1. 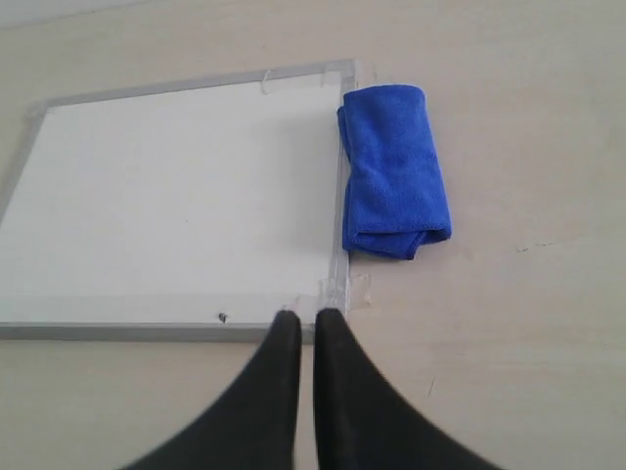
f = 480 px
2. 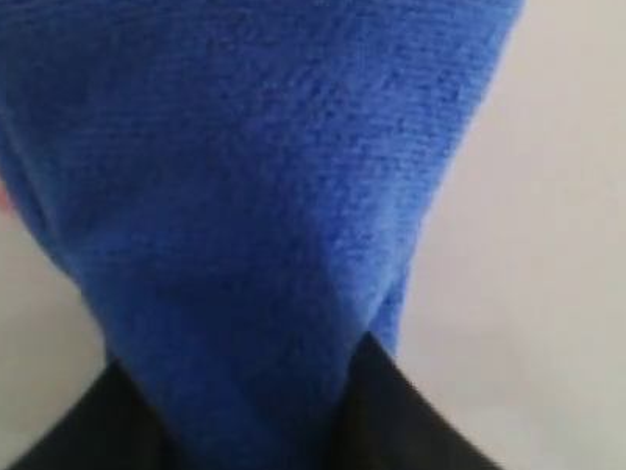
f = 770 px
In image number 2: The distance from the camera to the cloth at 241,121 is 7.9 cm.
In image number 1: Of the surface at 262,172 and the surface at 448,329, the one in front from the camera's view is the surface at 448,329.
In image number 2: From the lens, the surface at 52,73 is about 8.0 cm away.
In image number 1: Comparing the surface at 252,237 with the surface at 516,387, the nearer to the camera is the surface at 516,387.
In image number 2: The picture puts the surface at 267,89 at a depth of 7.9 cm.
